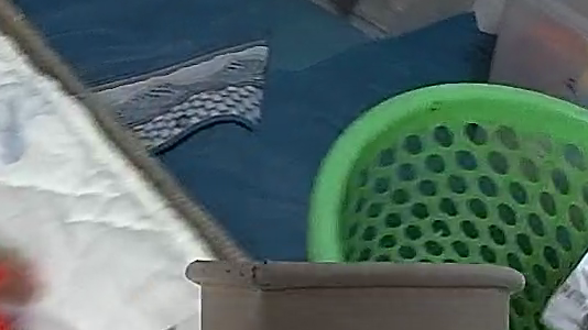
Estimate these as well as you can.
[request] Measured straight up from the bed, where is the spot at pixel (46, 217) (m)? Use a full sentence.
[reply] Relative to the bed, the height of the spot at pixel (46, 217) is 0.000 metres.
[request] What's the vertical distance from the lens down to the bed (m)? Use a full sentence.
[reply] The camera is 0.227 metres above the bed.
